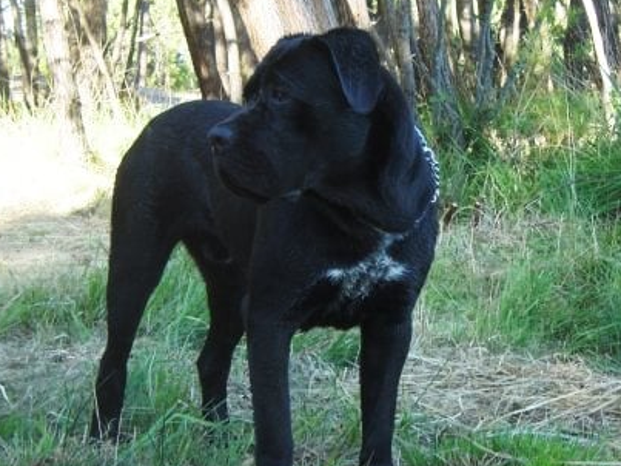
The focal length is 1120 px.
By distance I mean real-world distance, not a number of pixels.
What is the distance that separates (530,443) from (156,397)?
4.68 ft

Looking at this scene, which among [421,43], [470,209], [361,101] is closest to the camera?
[361,101]

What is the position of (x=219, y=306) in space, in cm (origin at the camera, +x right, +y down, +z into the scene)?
(-34, 27, 419)

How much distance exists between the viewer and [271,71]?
3.01 m

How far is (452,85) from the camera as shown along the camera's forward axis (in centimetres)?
800

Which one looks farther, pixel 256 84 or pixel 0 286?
pixel 0 286

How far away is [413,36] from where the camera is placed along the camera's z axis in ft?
27.2

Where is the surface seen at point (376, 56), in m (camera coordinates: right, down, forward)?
(0.18, -0.48, 3.05)

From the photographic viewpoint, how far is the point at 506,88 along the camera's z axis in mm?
8055

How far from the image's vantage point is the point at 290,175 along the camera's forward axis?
2982 millimetres

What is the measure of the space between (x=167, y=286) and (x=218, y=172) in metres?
2.59

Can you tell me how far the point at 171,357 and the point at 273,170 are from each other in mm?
1983

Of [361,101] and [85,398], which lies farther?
[85,398]

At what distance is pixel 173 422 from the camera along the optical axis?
3876 millimetres

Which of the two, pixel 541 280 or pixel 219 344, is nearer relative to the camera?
pixel 219 344

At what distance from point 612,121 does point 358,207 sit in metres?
4.61

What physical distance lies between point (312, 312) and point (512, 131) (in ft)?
14.9

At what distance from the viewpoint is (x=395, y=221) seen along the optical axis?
3119 millimetres

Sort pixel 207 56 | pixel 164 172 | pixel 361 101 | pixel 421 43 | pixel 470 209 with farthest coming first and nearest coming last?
1. pixel 207 56
2. pixel 421 43
3. pixel 470 209
4. pixel 164 172
5. pixel 361 101

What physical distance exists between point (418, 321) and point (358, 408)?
52.5 inches

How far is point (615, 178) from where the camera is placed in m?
6.64

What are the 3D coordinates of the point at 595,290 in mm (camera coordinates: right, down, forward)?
(1358, 275, 5336)

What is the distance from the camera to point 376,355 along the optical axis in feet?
11.1
